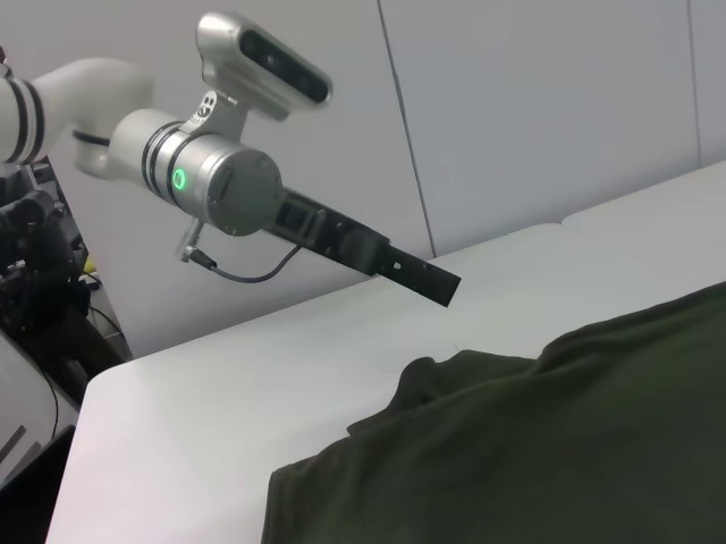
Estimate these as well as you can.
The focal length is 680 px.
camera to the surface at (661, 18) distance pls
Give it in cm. 87.1 centimetres
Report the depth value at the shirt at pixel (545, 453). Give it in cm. 46.6 centimetres
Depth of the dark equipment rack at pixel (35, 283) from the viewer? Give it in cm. 147.7 centimetres
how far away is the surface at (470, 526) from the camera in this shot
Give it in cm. 42.3 centimetres
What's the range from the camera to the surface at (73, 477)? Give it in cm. 60.4 centimetres
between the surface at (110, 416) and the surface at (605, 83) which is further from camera the surface at (605, 83)
